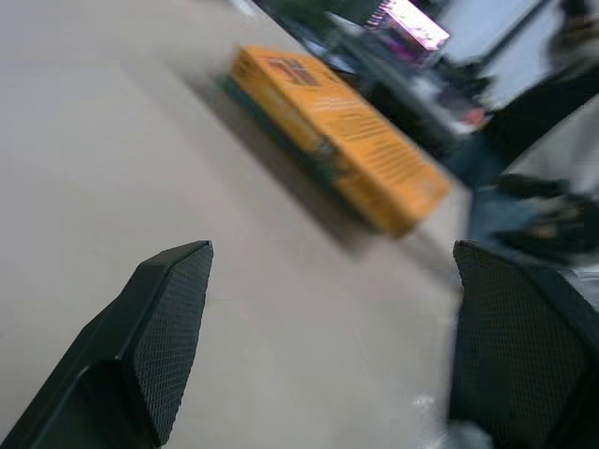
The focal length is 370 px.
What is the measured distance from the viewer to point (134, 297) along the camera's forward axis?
0.07 metres

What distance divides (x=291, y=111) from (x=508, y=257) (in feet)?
0.92

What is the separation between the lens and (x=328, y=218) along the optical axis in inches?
13.75

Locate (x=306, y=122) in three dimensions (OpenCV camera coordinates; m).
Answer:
(0.007, -0.093, 0.330)

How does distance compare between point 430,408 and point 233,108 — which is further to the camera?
point 233,108

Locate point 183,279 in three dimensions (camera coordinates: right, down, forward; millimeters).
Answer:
(-25, 12, 81)

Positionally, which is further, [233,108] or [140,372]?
[233,108]

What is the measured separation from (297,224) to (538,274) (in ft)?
0.81

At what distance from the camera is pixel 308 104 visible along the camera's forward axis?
1.096 feet

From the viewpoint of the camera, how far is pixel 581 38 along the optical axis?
0.95 meters

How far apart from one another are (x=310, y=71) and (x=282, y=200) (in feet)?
0.55

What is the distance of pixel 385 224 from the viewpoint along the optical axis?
319mm

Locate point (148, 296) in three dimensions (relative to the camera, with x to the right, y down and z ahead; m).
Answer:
(-0.028, 0.013, 0.068)

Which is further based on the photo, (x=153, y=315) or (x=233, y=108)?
(x=233, y=108)

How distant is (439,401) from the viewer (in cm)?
27.6

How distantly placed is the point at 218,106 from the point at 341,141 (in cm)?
13.1

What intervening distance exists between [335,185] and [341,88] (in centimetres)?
15.6

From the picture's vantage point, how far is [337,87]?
0.42 meters

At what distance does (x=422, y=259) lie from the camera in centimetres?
40.5

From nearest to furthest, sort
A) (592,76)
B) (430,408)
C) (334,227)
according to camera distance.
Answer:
(430,408)
(334,227)
(592,76)

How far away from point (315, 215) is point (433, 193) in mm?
127

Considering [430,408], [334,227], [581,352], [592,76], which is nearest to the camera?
[581,352]

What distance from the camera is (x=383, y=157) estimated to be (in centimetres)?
35.7
